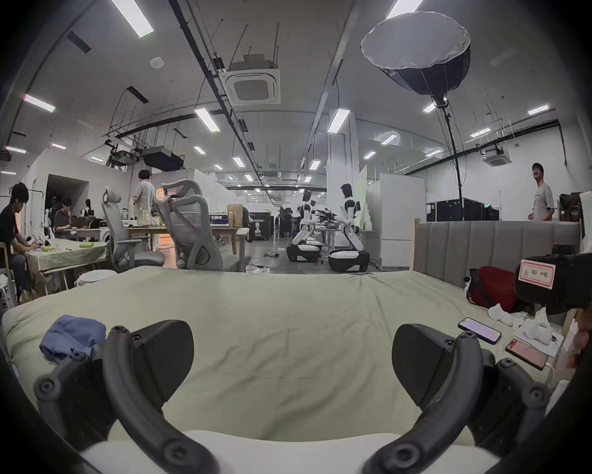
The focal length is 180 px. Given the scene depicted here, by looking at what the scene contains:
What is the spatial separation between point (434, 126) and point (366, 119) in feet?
9.162

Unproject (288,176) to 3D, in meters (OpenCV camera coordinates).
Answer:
(-0.307, -2.613, 7.563)

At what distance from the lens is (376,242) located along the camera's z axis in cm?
320.7

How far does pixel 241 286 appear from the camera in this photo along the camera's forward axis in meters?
0.839

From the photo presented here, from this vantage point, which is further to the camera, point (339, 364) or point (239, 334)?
point (239, 334)

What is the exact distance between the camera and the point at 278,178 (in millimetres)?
7529

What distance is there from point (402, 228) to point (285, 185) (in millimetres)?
5300

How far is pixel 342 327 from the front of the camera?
487 millimetres

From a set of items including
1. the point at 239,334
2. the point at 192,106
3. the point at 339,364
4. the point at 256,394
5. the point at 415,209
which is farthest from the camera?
the point at 192,106

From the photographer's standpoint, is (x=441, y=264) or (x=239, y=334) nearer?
(x=239, y=334)

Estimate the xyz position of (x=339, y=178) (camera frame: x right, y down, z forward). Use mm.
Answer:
(1434, -1928, 5677)

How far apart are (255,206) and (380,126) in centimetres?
600.2

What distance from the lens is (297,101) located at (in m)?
4.726

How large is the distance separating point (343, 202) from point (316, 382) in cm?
297.9

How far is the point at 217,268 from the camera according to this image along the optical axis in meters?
1.138

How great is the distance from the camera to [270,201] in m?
7.297

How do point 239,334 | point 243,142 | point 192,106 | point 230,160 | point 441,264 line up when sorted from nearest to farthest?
1. point 239,334
2. point 441,264
3. point 192,106
4. point 243,142
5. point 230,160

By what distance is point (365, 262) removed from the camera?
2906 mm

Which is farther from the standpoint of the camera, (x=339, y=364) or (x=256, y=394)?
(x=339, y=364)

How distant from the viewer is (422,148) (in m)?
6.058

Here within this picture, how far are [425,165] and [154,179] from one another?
1130.7cm

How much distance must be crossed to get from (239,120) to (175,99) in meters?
2.756

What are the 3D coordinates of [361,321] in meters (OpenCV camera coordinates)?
(0.207, 0.269, 0.516)
